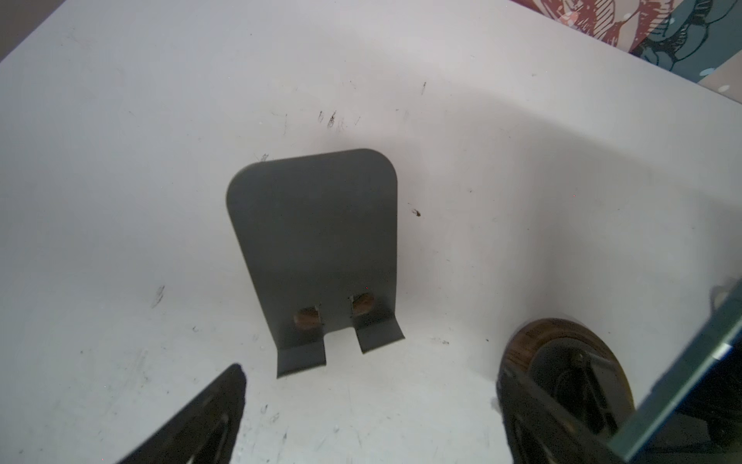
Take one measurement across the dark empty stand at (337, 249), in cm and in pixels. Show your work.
Actual span ≈ 6.8 cm
Edge pixels: (250, 276), (397, 232)
Span in pixels = √((397 - 250)² + (276 - 232)²) = 153 px
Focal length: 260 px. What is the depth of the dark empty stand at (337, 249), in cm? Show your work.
Depth = focal length × actual span / span in pixels = 260 × 6.8 / 153 = 11.6 cm
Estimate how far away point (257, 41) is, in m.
0.225
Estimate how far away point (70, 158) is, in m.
0.179
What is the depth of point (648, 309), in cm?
20.3
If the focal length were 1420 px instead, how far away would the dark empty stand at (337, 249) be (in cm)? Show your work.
Depth = focal length × actual span / span in pixels = 1420 × 6.8 / 153 = 63.1 cm
